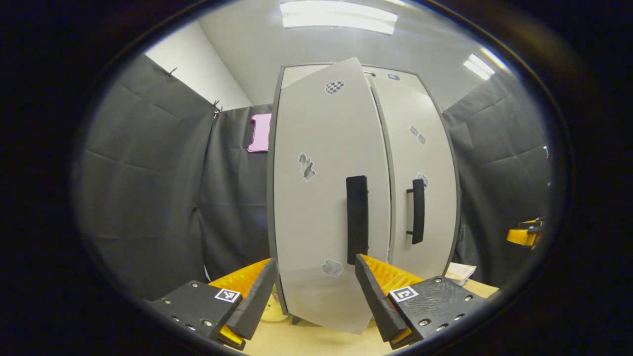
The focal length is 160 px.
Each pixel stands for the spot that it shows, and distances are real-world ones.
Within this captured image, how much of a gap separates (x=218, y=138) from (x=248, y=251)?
0.921 m

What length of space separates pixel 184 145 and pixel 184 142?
1.9 centimetres

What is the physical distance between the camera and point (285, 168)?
0.364 metres

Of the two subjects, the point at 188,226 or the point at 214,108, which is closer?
the point at 188,226

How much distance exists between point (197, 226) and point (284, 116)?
0.923m

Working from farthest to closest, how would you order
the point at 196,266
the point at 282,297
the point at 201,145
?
the point at 201,145
the point at 196,266
the point at 282,297

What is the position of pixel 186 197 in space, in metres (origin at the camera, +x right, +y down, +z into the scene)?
(-0.785, 0.107, 0.717)

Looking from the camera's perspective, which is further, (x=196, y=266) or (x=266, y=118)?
(x=266, y=118)

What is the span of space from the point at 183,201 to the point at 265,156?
64.1cm

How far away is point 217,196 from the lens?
2.874 ft

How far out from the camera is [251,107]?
1.075 metres

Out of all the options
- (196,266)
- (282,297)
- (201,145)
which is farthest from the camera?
(201,145)

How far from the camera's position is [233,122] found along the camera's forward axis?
1.022 m

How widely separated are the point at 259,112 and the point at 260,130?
0.671 ft

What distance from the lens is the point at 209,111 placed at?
0.936 metres

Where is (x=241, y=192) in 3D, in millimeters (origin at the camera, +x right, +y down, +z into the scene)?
(-477, 80, 920)

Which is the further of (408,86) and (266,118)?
(266,118)

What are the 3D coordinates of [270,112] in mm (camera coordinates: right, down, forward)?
(-353, -599, 1082)

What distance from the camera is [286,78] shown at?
1.488 feet

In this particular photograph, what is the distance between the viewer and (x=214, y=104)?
98.1 cm

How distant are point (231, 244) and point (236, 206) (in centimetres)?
28.2

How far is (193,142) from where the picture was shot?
2.612 feet

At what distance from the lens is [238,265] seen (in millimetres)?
803
